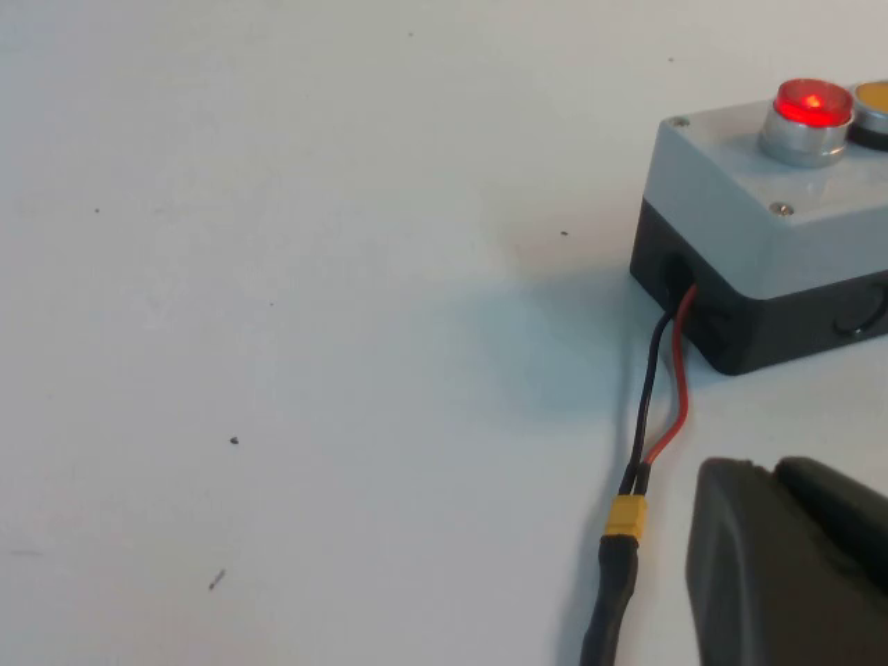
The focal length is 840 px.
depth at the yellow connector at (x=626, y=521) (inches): 9.8
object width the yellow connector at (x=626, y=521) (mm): 11
